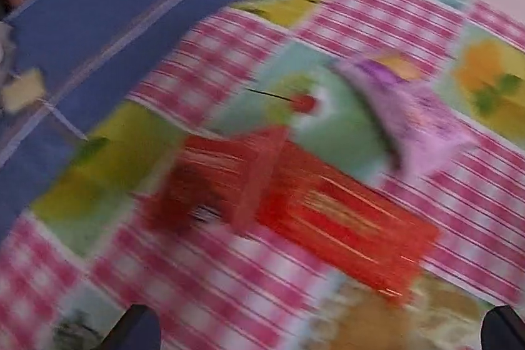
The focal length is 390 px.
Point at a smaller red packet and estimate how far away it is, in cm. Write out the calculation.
Position in the image: (314, 205)
Opposite edges: (324, 260), (366, 186)
Apparent span = sqrt((366 - 324)**2 + (260 - 186)**2) = 85 px
Physical span ~ 5.2 cm
Depth = focal length * physical span / apparent span = 390 * 5.2 / 85 = 23.9 cm
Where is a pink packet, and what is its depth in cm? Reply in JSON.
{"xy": [422, 127], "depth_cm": 23.5}
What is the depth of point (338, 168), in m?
0.252
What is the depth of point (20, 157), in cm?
22.9
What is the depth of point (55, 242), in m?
0.206
